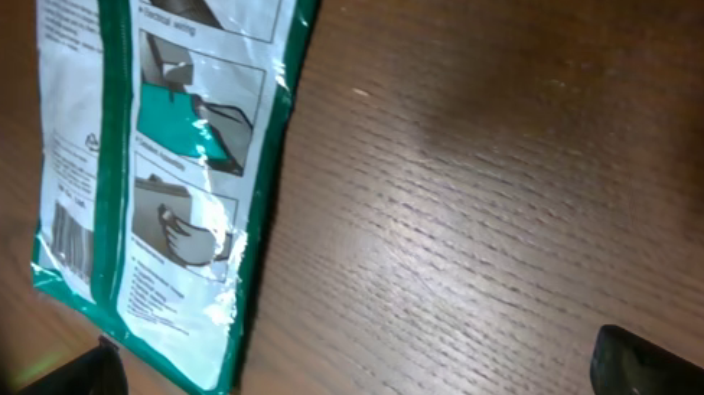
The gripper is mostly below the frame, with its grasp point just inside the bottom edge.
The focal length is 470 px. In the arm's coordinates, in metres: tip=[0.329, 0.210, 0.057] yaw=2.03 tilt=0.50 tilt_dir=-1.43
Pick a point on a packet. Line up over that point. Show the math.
Packet: pixel (163, 150)
Where the gripper would land: (443, 260)
Gap right in the image ≈ -0.104 m
Gap up in the image ≈ 0.031 m
Image right, in the arm's axes = (cos(yaw), sin(yaw)) = (cos(2.03), sin(2.03)) = (-0.443, 0.896)
Image up, in the arm's axes = (-sin(yaw), cos(yaw)) = (-0.896, -0.443)
Move = gap right × image right + gap up × image up = -0.104 × (-0.443, 0.896) + 0.031 × (-0.896, -0.443) = (0.018, -0.107) m
Goal = tip + move = (0.329, 0.210) + (0.018, -0.107) = (0.347, 0.103) m
Length of the move = √(0.018² + (-0.107)²) = 0.109 m
Lined up already (within 0.02 m)? 0.109 ≥ 0.02, so no
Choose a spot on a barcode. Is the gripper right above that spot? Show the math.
Barcode: pixel (69, 244)
Where the gripper would land: (443, 260)
Gap right in the image ≈ -0.184 m
Gap up in the image ≈ -0.023 m, after correcting for the viewing angle (in raw pixels, the point is above the landing spot)
Image right, in the arm's axes = (cos(yaw), sin(yaw)) = (cos(2.03), sin(2.03)) = (-0.443, 0.896)
Image up, in the arm's axes = (-sin(yaw), cos(yaw)) = (-0.896, -0.443)
Move = gap right × image right + gap up × image up = -0.184 × (-0.443, 0.896) + (-0.023) × (-0.896, -0.443) = (0.102, -0.155) m
Goal = tip + move = (0.329, 0.210) + (0.102, -0.155) = (0.431, 0.055) m
Length of the move = √(0.102² + (-0.155)²) = 0.186 m
Lined up (within 0.02 m)? 0.186 ≥ 0.02, so no
